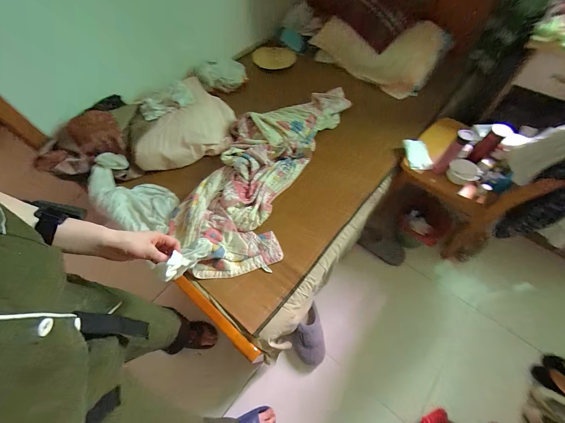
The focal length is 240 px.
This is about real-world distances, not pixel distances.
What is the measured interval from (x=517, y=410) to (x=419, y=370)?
343 mm

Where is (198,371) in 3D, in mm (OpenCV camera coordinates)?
(-355, 679, 1019)

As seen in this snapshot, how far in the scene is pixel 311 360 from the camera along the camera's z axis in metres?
1.013

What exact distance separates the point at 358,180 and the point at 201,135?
2.344 ft

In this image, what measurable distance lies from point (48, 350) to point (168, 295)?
3.017 ft

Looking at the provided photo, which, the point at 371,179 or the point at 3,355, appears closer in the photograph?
the point at 3,355

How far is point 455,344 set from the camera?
984 mm

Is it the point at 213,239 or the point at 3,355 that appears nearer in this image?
the point at 3,355

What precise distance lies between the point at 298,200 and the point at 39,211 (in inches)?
30.71

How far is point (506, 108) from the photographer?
3.758ft

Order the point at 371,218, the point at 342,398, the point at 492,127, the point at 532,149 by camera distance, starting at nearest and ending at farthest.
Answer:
the point at 532,149
the point at 492,127
the point at 342,398
the point at 371,218

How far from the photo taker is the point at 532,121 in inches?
44.52

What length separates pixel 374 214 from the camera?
125.4cm

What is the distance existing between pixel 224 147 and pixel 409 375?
122.3cm

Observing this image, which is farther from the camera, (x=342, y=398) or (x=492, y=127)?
(x=342, y=398)

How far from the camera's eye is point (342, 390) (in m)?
0.981

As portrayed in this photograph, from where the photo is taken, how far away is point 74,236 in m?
0.381

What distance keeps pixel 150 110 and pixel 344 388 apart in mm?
1418

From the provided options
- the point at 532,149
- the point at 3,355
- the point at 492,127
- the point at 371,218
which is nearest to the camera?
the point at 3,355

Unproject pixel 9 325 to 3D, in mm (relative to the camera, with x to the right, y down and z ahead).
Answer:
(-215, 90, 189)

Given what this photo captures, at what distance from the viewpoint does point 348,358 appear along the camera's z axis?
1005 mm

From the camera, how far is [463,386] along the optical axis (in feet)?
3.041

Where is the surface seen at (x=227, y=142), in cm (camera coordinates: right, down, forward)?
(-25.2, -31.6, 109.3)
